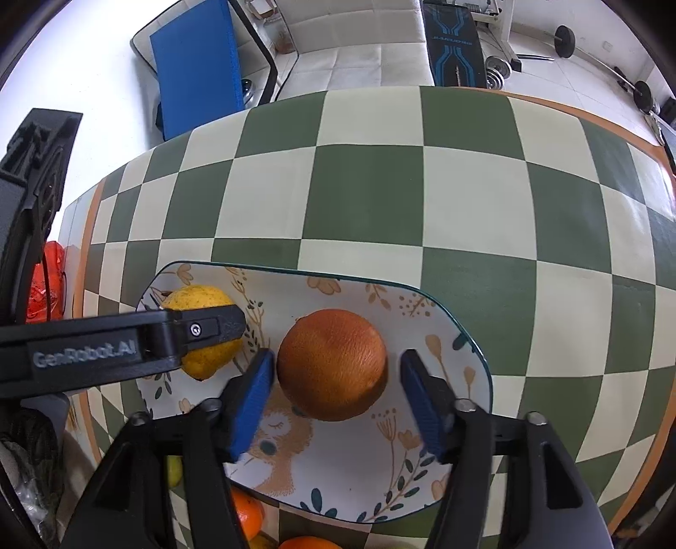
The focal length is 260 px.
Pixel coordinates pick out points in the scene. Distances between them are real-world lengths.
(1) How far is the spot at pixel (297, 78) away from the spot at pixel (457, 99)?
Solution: 628 mm
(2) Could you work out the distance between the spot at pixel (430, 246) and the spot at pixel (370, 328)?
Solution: 68 mm
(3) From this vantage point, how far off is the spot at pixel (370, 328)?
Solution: 117 mm
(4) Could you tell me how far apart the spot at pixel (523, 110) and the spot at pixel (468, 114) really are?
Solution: 56 mm
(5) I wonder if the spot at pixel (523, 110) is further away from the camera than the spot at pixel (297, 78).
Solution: No
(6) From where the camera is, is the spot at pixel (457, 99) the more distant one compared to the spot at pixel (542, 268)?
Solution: Yes
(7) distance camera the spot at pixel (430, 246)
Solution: 150 mm
